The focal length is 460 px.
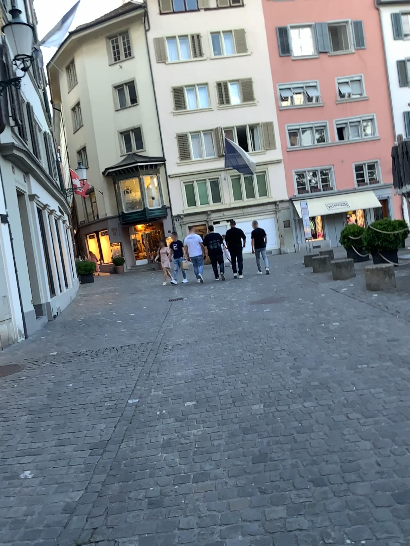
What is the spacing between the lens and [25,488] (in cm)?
263

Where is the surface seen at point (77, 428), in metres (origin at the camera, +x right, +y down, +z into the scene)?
(-0.96, 1.23, 3.45)

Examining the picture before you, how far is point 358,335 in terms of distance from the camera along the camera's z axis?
4.79m

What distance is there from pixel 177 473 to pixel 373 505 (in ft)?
3.48

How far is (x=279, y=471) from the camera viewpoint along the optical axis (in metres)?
2.40

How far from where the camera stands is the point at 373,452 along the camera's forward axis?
2457 millimetres

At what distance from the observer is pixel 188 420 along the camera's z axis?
3309mm

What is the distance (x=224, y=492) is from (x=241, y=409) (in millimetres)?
1073

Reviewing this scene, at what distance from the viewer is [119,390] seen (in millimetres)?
4266

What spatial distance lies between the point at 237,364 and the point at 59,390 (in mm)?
1753

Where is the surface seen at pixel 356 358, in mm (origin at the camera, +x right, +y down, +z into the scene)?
(1377, 825, 4109)

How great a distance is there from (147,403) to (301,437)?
1509 mm

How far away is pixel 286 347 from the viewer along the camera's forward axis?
4.78m

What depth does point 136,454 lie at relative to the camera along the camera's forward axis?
2.89 metres

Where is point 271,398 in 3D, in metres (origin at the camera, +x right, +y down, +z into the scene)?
(0.51, 1.00, 3.45)

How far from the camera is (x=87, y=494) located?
2.50 metres
